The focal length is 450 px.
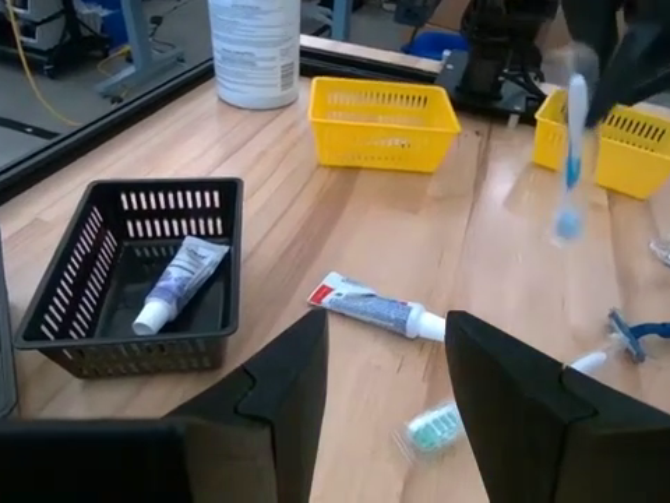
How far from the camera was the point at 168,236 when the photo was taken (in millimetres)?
369

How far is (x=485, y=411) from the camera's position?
3.24 inches

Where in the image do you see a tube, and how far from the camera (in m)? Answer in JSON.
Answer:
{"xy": [177, 280], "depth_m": 0.312}

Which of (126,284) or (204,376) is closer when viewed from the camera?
(204,376)

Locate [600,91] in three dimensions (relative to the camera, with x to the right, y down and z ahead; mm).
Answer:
(149, -90, 248)

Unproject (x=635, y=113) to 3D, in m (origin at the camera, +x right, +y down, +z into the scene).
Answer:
(0.361, -0.165, 0.528)

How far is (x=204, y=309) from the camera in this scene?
1.059ft

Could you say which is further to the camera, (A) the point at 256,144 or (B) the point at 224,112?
(B) the point at 224,112

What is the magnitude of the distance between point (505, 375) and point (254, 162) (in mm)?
437

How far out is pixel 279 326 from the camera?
317 mm

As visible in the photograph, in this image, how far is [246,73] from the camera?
54.7 cm

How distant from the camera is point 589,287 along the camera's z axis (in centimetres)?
36.8

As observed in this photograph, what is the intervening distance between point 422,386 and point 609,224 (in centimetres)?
29.0

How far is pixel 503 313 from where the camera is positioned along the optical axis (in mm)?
340

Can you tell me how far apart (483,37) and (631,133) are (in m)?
0.216

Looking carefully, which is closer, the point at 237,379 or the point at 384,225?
the point at 237,379

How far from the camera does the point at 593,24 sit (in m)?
0.251

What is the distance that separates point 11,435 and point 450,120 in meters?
0.489
